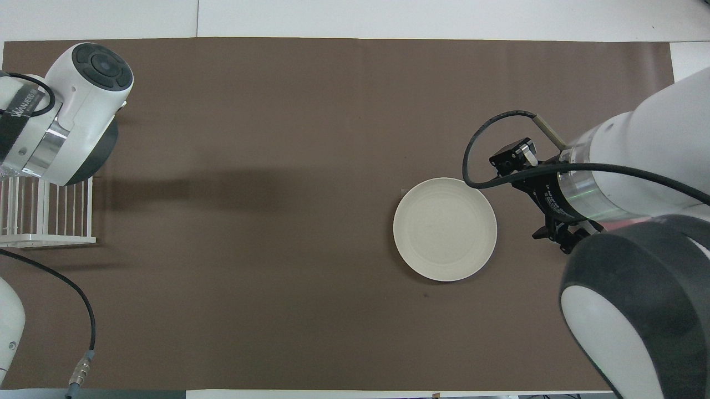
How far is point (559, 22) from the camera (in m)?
0.909
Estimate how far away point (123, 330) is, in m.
0.819
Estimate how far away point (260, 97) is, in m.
0.887
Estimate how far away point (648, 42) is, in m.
0.902
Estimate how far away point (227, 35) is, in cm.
89.8
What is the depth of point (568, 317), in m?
0.253
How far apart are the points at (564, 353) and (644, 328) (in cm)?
73.5
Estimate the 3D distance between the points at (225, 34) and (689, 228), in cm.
93.6
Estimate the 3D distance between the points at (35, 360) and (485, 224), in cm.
101.7
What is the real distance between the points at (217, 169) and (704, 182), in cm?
83.4
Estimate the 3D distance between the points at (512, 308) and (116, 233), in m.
0.892
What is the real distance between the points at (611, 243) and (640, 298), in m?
0.036
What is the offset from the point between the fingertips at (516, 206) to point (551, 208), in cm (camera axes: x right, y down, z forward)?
-2.1, 0.0, -13.5
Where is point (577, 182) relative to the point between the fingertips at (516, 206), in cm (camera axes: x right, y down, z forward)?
-3.1, -2.4, -19.7
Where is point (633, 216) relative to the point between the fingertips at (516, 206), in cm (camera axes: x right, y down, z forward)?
0.8, 0.4, -21.0
